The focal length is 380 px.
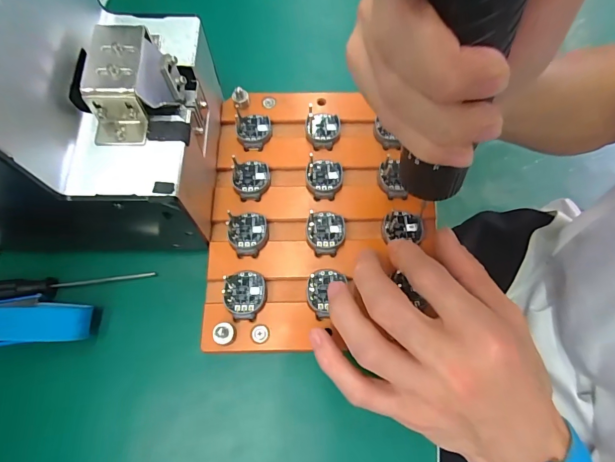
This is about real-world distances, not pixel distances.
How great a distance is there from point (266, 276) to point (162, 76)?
0.413 ft

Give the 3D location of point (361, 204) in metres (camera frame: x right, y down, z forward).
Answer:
(0.036, -0.018, 0.253)

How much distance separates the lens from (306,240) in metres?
0.24

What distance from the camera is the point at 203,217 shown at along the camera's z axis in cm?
25.3

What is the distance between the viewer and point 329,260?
0.24m

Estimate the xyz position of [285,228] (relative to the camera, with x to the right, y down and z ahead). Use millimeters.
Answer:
(-14, -1, 250)

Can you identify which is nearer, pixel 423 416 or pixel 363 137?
pixel 423 416

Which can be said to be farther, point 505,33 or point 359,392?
point 359,392

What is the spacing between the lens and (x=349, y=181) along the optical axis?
0.859 ft

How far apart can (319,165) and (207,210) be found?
8.2 cm

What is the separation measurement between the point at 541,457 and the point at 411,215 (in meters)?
0.15

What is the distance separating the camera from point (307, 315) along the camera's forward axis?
227mm

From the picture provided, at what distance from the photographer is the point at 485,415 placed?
0.18m

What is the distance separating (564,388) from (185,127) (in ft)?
1.21

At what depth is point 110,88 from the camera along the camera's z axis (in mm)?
183

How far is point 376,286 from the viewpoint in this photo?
18.2cm

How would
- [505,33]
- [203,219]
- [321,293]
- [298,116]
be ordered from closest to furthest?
[505,33]
[321,293]
[203,219]
[298,116]

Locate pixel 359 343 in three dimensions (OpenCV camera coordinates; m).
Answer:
(0.024, 0.052, 0.175)

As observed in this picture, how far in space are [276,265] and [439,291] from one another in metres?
0.10

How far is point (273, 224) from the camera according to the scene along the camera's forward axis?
251 mm

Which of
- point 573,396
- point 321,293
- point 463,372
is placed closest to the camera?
point 463,372

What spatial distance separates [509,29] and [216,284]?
19.5 cm

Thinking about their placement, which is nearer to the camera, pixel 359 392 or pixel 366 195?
pixel 359 392
